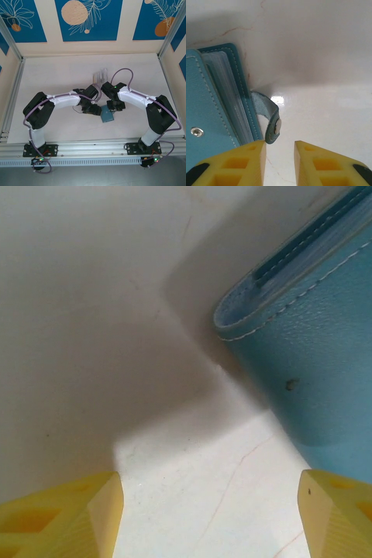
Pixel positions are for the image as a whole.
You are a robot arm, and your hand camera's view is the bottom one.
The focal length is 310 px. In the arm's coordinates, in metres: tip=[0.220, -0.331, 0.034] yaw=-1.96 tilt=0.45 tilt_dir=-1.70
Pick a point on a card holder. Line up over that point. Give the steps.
Card holder: at (353, 356)
Spot straight below the gripper: (191, 456)
Error right in the picture ≈ 0.041 m
Error up in the picture ≈ 0.038 m
Picture right, in the arm's axes = (cos(yaw), sin(yaw)) = (cos(-1.96), sin(-1.96)) = (-0.379, -0.925)
Picture up, in the arm's axes = (-sin(yaw), cos(yaw)) = (0.925, -0.379)
Move = error right · picture right + error up · picture up = 0.041 · (-0.379, -0.925) + 0.038 · (0.925, -0.379) = (0.020, -0.052) m
Target = tip + move = (0.220, -0.331) + (0.020, -0.052) = (0.240, -0.383) m
Length of the move = √(0.020² + (-0.052)²) = 0.056 m
Lined up before moving (within 0.02 m)? 0.056 ≥ 0.02, so no
